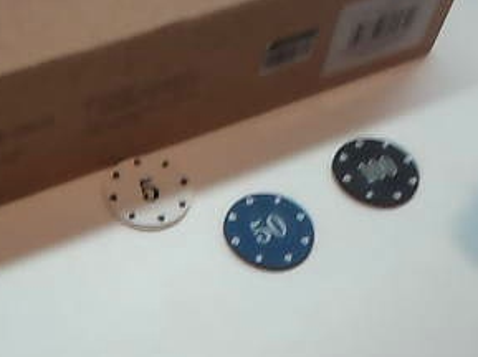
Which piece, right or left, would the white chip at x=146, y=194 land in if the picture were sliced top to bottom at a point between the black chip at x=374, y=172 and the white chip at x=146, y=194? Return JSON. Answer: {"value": "left"}
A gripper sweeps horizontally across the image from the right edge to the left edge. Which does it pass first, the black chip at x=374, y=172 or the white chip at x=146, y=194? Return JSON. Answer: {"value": "the black chip"}
